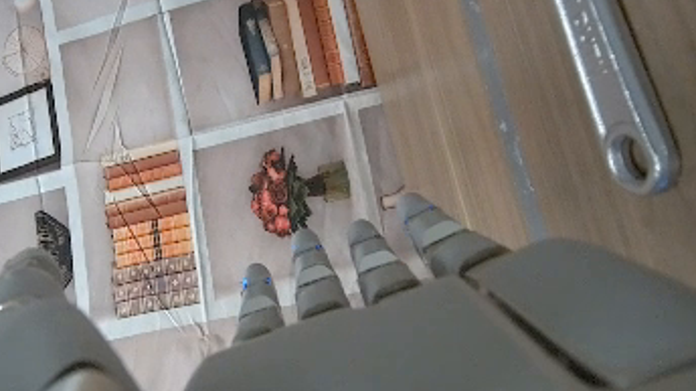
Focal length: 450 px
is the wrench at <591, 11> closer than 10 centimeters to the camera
No
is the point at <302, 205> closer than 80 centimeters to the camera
Yes
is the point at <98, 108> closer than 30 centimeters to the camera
No
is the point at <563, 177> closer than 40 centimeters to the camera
Yes
